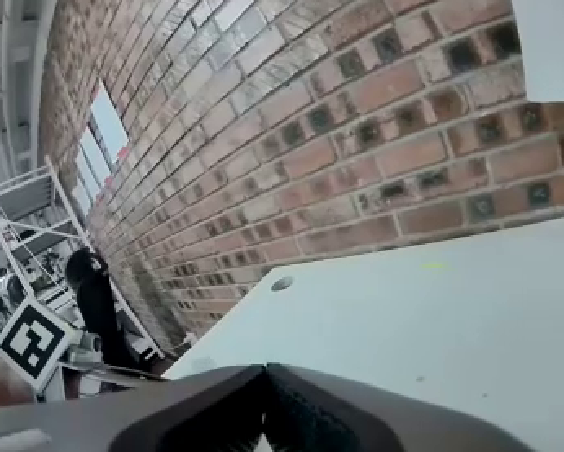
Q: What's the distance from my viewpoint to point x=72, y=170?
A: Approximately 1.34 meters.
Q: Quick one: depth of point x=325, y=62?
A: Approximately 0.40 meters.
Q: Check whether the distance from the camera to point x=230, y=214 exceeds 0.4 meters.
A: Yes.
